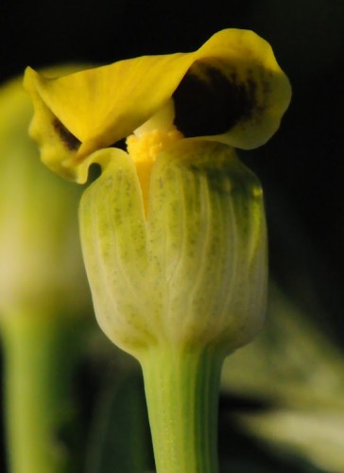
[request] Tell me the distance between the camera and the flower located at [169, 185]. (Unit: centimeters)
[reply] 11.2 cm
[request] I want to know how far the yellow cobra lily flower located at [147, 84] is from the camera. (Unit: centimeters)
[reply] 10.6 cm
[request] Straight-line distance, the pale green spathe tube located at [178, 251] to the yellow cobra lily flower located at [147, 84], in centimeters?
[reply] 1.4 cm
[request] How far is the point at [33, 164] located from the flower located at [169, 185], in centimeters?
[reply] 3.6 cm
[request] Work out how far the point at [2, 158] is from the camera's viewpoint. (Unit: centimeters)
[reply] 14.5 cm
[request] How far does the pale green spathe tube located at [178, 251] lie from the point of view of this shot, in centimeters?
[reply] 11.1 cm
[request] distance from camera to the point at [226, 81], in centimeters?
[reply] 11.6 cm
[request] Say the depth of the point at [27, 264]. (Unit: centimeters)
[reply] 14.4 cm
